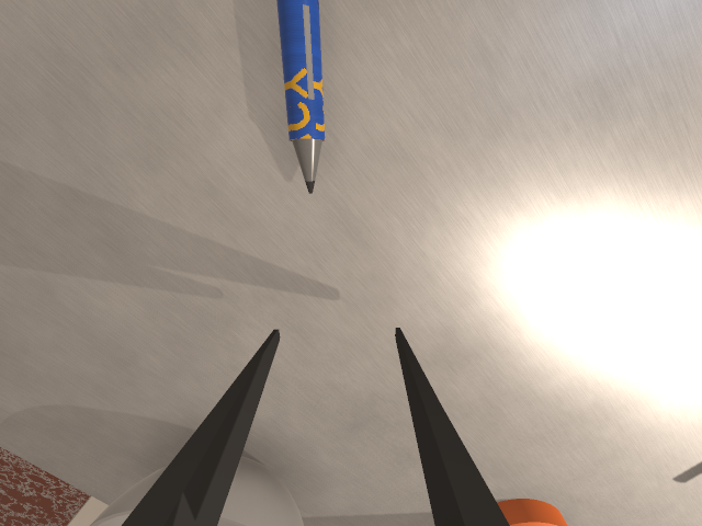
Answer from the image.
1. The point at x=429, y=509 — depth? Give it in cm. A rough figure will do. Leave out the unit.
25
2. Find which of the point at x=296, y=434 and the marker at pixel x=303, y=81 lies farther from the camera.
point at x=296, y=434
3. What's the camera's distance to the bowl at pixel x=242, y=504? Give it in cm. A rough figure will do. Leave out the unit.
17
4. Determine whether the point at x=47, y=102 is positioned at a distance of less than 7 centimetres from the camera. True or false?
false
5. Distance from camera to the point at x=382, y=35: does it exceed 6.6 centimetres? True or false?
true
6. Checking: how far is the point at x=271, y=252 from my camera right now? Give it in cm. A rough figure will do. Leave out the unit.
16
